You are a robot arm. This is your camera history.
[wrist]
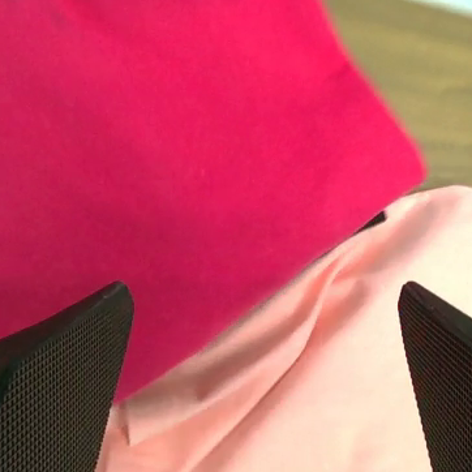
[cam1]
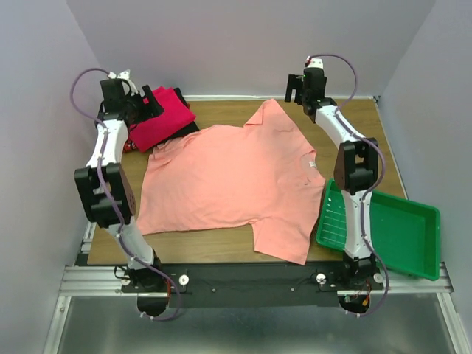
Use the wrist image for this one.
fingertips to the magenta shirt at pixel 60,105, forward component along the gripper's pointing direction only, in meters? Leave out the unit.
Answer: 0.082
